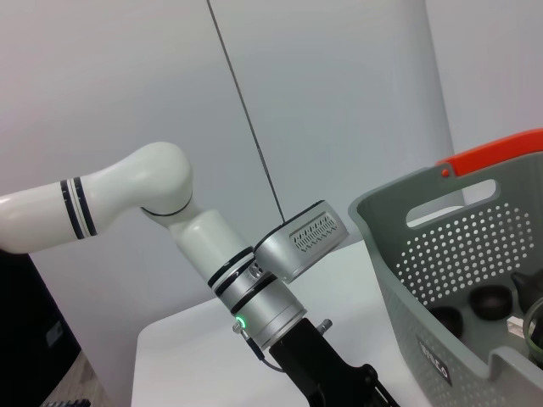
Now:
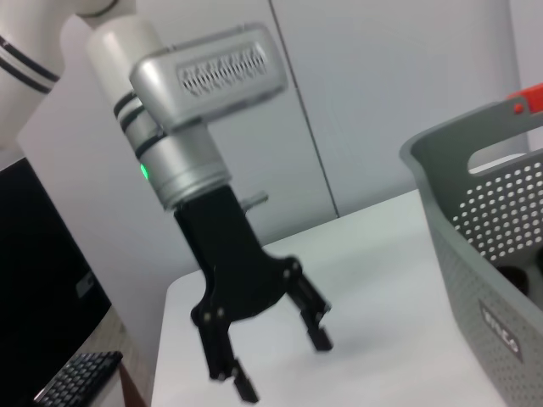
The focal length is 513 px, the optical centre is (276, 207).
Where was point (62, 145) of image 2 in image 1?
hidden
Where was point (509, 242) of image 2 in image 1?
[445, 285]
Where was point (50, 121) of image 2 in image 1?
[30, 180]
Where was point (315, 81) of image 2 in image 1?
[275, 143]
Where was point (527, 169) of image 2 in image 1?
[456, 222]
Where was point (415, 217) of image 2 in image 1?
[367, 263]
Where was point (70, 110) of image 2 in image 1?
[50, 169]
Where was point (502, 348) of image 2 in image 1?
[435, 377]
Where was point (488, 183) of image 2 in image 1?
[424, 235]
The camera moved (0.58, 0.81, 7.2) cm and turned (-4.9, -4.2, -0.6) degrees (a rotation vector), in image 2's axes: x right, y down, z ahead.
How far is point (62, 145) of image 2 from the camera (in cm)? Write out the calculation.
Same point in image 1: hidden, so can't triangulate
Estimated depth ≈ 73.7 cm
